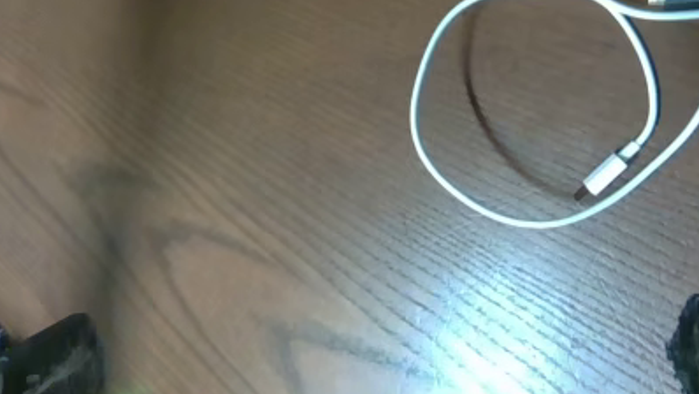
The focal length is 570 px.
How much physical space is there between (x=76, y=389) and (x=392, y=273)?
199mm

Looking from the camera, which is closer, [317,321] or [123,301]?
[317,321]

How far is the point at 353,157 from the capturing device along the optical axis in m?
0.29

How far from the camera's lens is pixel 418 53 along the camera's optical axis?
0.26 m

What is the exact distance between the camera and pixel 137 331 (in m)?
0.40

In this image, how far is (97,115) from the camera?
408mm

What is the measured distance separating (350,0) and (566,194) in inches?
5.57

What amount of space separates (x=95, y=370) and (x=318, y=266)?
0.21 metres

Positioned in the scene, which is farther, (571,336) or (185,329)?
(185,329)

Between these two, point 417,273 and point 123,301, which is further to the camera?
point 123,301

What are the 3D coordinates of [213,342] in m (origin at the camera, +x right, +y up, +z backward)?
(-0.082, -0.087, -0.356)

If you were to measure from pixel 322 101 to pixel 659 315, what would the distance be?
0.18 m

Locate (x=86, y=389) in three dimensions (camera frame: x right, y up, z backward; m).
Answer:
(-0.042, -0.031, -0.095)

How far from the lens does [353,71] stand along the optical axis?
28.4cm

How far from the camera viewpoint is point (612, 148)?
21.9 centimetres

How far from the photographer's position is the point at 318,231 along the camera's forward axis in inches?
11.97

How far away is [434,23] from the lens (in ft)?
0.84

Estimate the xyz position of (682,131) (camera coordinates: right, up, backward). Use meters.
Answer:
(0.124, 0.024, -0.205)

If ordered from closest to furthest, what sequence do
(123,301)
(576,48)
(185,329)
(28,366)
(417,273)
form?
(28,366), (576,48), (417,273), (185,329), (123,301)

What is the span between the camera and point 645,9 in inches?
8.08

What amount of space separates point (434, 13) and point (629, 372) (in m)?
0.17

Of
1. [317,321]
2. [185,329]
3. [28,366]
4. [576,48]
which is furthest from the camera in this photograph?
[185,329]

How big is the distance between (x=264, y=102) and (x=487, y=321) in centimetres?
16.6
